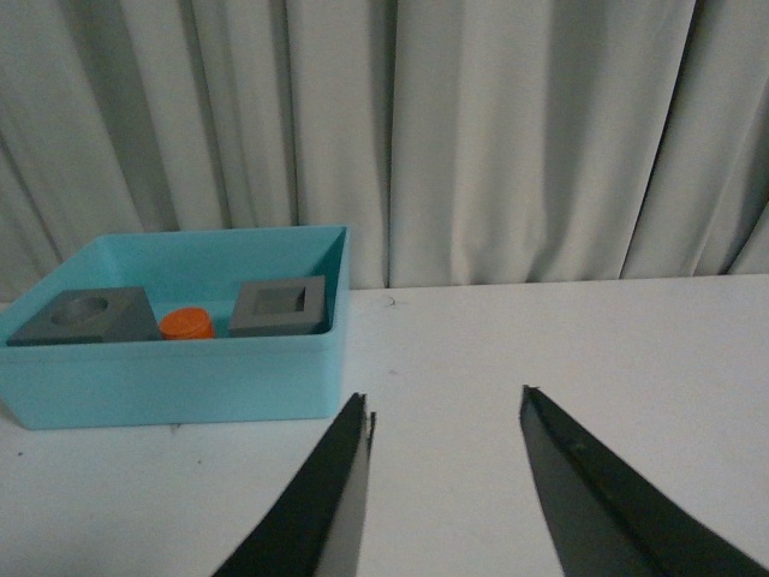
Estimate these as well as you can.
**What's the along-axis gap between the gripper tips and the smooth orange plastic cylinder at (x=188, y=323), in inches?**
I'd say 12.0 inches.

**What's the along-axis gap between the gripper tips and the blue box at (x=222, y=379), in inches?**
I'd say 9.9 inches.

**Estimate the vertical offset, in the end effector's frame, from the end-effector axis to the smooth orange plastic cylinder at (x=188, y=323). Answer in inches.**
It's 7.2 inches down in the gripper's frame.

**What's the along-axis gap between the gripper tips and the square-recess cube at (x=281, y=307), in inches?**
I'd say 13.2 inches.

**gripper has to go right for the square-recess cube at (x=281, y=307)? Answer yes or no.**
no

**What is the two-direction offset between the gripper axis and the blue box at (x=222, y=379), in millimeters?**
The in-plane displacement from the gripper axis to the blue box at (x=222, y=379) amounts to 152 millimeters to the left and 206 millimeters down.

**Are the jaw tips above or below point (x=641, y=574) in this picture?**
In the picture, the jaw tips are above point (x=641, y=574).

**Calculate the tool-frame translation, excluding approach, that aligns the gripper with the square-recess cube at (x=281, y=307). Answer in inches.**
It's 4.5 inches to the left and 7.2 inches down.

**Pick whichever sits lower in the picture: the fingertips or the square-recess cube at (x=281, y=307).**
In the picture, the fingertips appear lower than the square-recess cube at (x=281, y=307).

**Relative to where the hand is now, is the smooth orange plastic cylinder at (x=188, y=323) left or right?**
left

